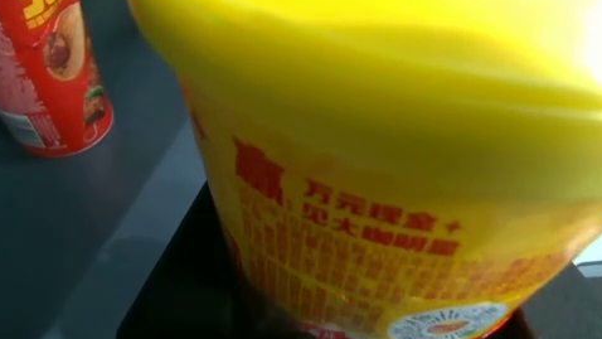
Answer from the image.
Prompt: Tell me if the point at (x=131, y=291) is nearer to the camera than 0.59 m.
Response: yes

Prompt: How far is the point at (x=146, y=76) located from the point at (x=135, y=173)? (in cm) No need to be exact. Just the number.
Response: 10

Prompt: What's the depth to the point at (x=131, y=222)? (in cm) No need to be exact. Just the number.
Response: 26

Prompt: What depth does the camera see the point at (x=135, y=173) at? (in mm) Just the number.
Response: 284

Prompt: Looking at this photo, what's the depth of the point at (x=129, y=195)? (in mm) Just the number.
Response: 274

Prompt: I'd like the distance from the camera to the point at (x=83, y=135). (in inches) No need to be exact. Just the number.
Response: 11

